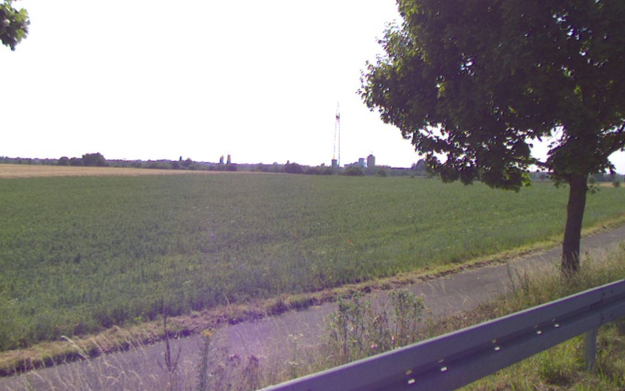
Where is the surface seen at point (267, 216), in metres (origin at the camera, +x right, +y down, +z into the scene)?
(-2.50, 1.08, 33.84)

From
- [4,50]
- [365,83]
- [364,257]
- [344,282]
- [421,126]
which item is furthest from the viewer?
[364,257]

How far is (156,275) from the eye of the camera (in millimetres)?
16319

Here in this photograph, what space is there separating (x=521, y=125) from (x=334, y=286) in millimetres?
6315

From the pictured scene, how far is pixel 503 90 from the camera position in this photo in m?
11.8

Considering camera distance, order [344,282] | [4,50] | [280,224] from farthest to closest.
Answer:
1. [280,224]
2. [344,282]
3. [4,50]

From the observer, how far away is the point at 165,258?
19.3 meters

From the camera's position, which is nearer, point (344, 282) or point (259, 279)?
point (259, 279)

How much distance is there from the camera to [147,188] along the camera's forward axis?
2477 inches

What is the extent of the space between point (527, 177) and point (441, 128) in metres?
2.29

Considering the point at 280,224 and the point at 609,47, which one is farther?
the point at 280,224

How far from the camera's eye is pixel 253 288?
51.5 feet

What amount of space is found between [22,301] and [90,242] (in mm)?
8952

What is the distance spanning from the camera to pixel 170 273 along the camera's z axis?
16.5 meters

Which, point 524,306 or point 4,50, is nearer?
point 4,50

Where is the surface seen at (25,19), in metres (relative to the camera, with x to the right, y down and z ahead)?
(-1.87, -1.11, 3.78)

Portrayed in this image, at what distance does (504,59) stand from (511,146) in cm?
453

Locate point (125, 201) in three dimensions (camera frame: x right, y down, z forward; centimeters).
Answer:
(-1371, 47, 4367)

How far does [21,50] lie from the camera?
3.91 metres

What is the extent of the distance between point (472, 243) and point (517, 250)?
5.28 ft

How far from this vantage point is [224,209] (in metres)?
38.3

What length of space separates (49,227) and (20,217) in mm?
5401

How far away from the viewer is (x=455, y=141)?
15971mm
